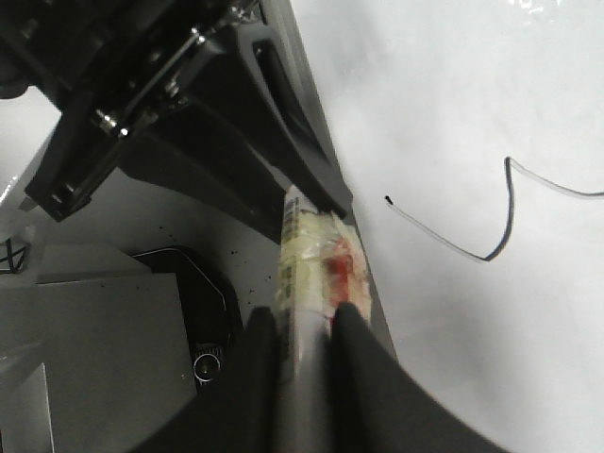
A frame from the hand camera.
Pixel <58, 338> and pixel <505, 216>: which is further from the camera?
pixel <58, 338>

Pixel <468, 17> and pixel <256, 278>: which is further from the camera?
pixel <256, 278>

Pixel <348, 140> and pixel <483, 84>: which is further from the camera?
pixel <348, 140>

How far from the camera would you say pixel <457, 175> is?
21.6cm

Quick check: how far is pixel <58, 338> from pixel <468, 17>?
56.8cm

